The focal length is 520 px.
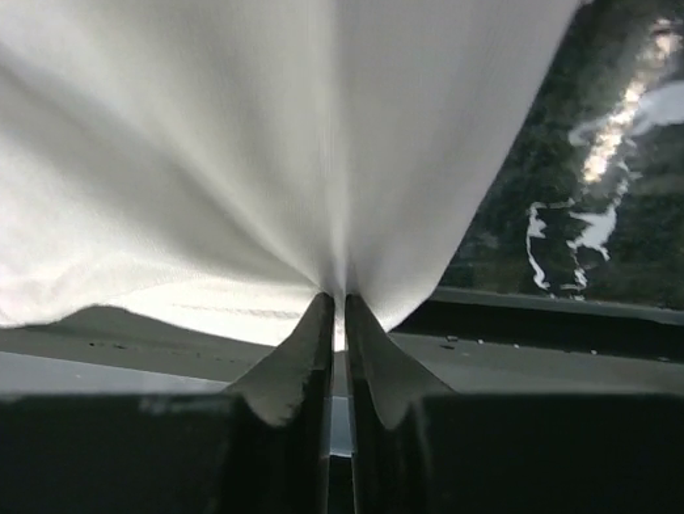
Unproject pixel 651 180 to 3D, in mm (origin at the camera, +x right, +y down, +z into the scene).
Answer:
(57, -14, 94)

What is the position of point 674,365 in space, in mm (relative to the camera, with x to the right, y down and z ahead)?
(117, 38, 179)

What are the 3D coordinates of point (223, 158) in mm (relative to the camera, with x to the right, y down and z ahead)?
(-23, -20, 101)

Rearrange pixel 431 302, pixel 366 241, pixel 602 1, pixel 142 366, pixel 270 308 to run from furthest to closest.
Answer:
pixel 142 366, pixel 431 302, pixel 270 308, pixel 366 241, pixel 602 1

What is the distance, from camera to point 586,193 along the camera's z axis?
100 mm

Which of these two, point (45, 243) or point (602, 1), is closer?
point (602, 1)

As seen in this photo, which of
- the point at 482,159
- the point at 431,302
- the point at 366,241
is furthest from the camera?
the point at 431,302

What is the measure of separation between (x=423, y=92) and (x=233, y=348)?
183mm

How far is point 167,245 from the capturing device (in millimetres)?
119

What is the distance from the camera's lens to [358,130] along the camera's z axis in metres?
0.091

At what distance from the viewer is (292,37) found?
0.074 m

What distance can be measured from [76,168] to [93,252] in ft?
0.082

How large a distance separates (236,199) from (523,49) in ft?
0.218

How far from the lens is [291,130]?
92mm

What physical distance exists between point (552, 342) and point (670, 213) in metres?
0.090

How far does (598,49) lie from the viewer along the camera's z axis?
70 millimetres

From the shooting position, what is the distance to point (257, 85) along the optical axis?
0.274ft

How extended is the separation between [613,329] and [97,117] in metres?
0.165

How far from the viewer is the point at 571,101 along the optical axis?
0.260 ft

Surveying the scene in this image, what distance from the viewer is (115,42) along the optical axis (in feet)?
0.256

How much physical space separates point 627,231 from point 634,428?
9.0 cm

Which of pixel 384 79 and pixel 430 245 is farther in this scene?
pixel 430 245

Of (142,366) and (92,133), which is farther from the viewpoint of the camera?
(142,366)
